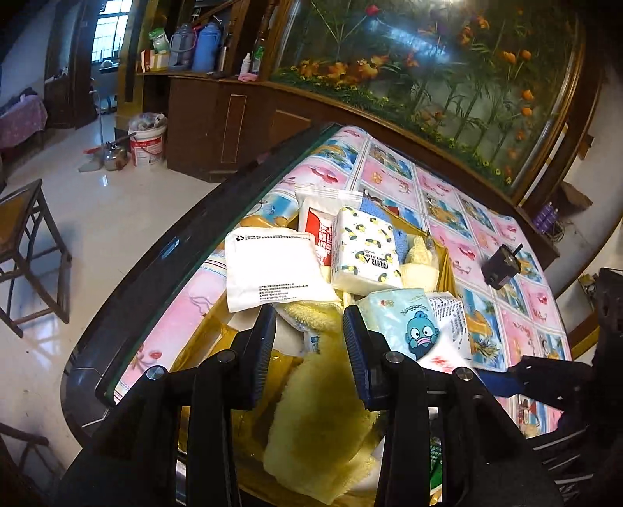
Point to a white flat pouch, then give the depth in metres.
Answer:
(273, 267), 0.161 metres

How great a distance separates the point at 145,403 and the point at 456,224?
554mm

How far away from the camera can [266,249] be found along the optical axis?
16.9cm

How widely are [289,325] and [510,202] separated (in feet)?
5.60

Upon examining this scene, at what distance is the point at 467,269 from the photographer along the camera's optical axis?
340 mm

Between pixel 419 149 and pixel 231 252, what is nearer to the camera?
pixel 231 252

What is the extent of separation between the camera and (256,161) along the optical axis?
373mm

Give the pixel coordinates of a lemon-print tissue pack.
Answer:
[366,250]

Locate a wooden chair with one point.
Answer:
(27, 250)

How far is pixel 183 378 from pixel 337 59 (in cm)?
147.9

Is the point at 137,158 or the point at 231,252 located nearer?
the point at 231,252

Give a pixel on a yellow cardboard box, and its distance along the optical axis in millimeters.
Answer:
(446,269), 250 millimeters

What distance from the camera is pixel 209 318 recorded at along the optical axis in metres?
0.14

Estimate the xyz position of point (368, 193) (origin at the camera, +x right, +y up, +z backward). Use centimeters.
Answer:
(10.4, 10.8, -39.7)

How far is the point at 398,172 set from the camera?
53.3cm

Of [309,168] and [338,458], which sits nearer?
[338,458]

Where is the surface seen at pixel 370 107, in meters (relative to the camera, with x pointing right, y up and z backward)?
(0.351, 0.844, -1.158)

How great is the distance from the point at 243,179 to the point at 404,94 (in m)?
1.27

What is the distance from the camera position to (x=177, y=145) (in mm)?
1354

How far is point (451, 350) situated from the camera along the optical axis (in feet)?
0.41

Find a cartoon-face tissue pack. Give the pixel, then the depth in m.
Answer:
(413, 324), 0.137 m

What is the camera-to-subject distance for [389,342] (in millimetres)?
126
